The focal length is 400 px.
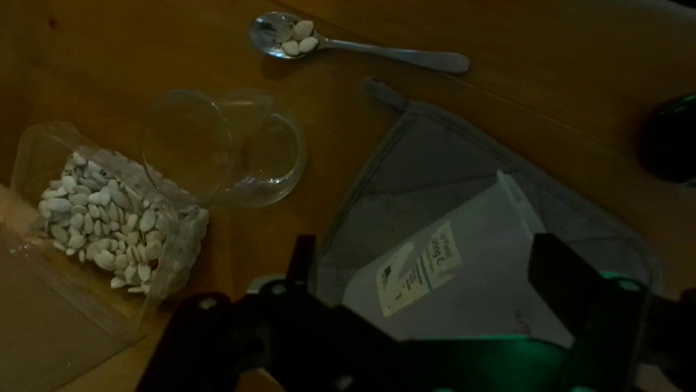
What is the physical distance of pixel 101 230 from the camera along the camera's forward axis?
37.8 cm

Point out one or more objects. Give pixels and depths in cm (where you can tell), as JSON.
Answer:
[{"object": "clear glass", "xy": [272, 158]}, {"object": "spoon", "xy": [397, 56], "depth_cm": 30.0}]

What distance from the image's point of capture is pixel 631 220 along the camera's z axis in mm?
266

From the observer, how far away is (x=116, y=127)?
0.41 m

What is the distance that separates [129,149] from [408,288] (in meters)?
0.32

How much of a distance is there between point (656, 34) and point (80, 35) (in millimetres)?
495

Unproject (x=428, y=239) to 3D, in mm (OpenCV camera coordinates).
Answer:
(51, 27, 260)

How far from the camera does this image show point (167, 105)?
265mm

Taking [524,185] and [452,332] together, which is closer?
[452,332]

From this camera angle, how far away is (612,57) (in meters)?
0.26

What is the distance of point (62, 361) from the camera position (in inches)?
12.53

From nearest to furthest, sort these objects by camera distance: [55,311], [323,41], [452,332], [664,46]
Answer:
[452,332], [664,46], [323,41], [55,311]

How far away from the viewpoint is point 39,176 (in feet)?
1.25

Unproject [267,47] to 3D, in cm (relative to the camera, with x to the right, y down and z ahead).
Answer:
(-6.6, -12.1, 32.0)

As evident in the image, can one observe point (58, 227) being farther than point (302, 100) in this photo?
Yes

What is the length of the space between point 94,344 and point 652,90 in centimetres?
46.2

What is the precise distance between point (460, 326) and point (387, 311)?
45mm

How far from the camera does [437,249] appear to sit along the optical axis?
0.25 meters
